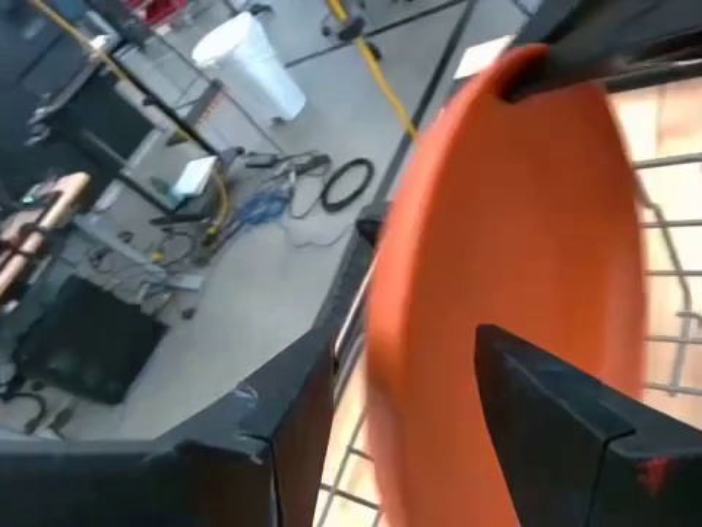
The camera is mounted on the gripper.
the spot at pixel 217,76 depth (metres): 2.828
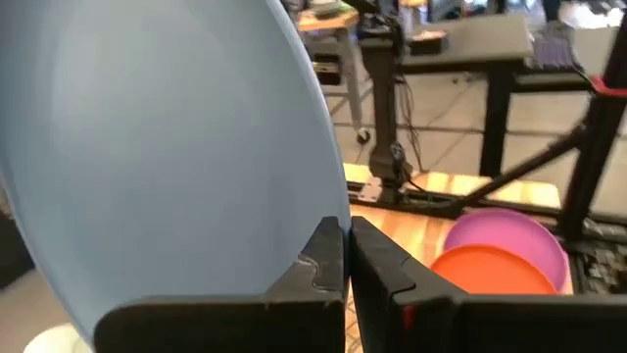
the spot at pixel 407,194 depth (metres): 0.823
